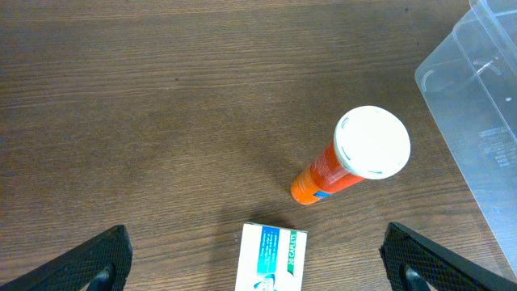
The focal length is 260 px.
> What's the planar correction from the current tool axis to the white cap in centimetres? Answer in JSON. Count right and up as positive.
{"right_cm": 5.1, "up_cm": 2.1}
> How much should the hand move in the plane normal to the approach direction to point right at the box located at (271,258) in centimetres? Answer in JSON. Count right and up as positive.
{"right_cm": 1.0, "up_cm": -9.1}
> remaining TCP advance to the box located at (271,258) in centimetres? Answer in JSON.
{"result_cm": 7.0}
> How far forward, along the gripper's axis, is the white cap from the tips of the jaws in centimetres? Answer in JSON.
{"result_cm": 3.4}
